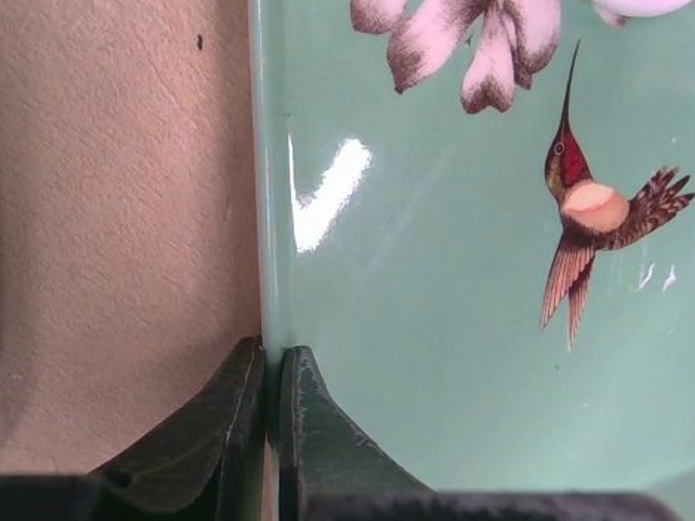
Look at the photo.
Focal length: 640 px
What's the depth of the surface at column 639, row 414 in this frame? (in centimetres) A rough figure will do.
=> Around 22 cm
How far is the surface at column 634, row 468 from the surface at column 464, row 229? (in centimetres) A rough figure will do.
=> Around 12 cm
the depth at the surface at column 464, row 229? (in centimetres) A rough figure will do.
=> Around 17 cm
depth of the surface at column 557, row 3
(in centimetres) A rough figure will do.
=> Around 16 cm
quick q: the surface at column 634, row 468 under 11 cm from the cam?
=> No
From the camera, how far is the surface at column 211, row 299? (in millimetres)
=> Around 146 mm
